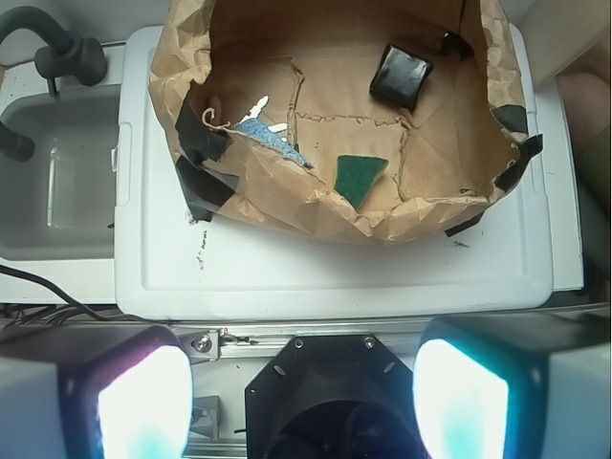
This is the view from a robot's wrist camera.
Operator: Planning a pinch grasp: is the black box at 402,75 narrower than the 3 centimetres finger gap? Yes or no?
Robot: no
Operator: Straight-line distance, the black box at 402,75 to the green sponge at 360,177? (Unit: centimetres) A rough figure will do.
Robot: 10 centimetres or so.
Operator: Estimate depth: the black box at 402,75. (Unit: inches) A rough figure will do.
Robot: The camera is 11 inches from the black box at 402,75.
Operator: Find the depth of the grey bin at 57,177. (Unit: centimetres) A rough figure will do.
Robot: Approximately 32 centimetres.
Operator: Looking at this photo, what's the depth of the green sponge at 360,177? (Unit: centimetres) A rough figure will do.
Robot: I'd say 27 centimetres.
